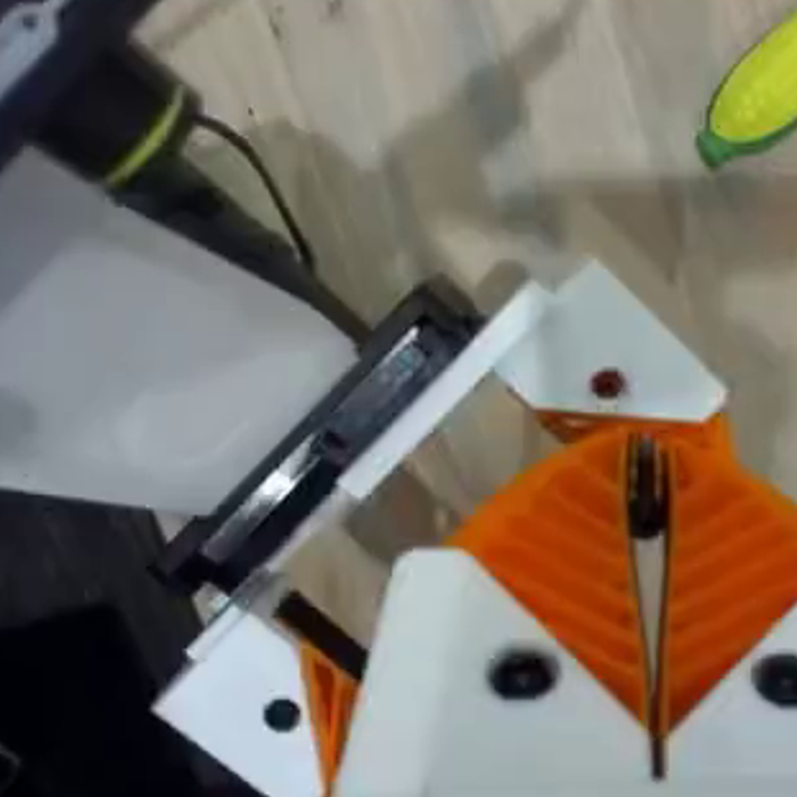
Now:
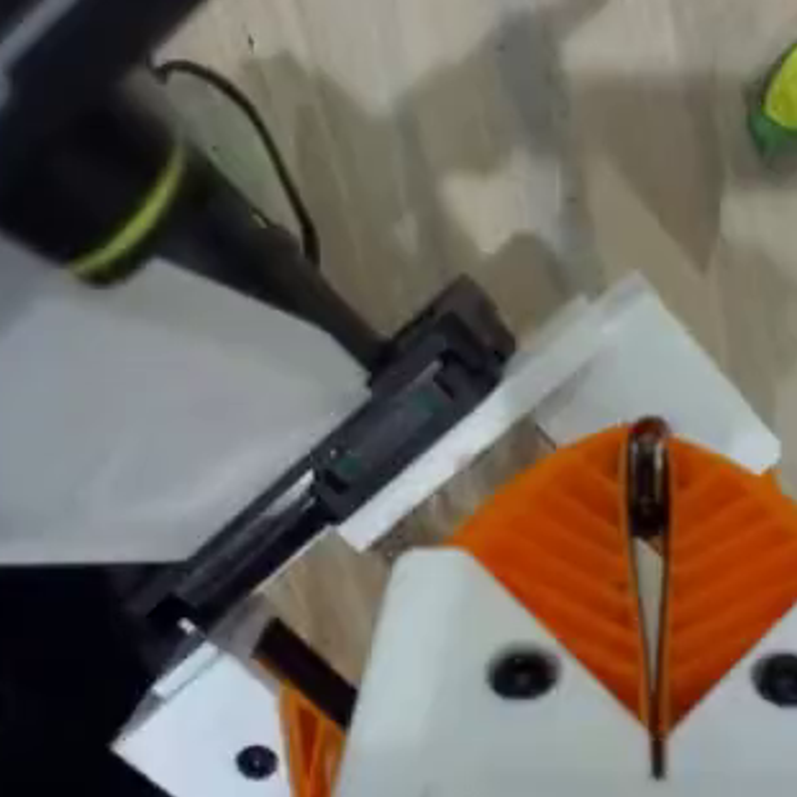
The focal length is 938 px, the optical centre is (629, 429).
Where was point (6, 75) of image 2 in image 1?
[55, 18]
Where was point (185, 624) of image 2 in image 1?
[210, 585]
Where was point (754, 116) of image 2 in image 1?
[702, 135]
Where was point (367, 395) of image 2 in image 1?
[356, 360]
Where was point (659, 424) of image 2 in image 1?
[613, 374]
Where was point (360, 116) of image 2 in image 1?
[350, 166]
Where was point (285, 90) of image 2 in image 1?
[284, 151]
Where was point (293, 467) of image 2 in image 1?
[297, 427]
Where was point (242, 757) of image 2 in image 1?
[269, 711]
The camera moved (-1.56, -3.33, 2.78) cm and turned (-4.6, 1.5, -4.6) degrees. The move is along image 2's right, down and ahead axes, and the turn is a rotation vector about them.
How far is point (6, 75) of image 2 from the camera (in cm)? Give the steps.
Same point in image 1: (55, 18)
Lens distortion: small
With the camera's turn undone = (55, 18) rotated by (4.6, -1.5, 4.6) degrees = (36, -132)
Shift in y = -132 - 75 = -207 px
Pixels from centre = -132 - 429 = -561 px
Depth = (focal length × move down - pixels from centre × move ahead) / shift = (938 × (-3.33) - (-561) × 2.78) / (-207) = (-3123.54 - (-1559.58)) / (-207) = -1563.96 / (-207) = 7.6 cm
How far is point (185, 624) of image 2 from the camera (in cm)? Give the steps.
Same point in image 1: (210, 585)
Lens distortion: small
With the camera's turn undone = (210, 585) rotated by (4.6, -1.5, 4.6) degrees = (176, 475)
Shift in y = 475 - 624 = -149 px
Pixels from centre = 475 - 429 = 46 px
Depth = (focal length × move down - pixels from centre × move ahead) / shift = (938 × (-3.33) - 46 × 2.78) / (-149) = (-3123.54 - 127.88) / (-149) = -3251.42 / (-149) = 21.8 cm
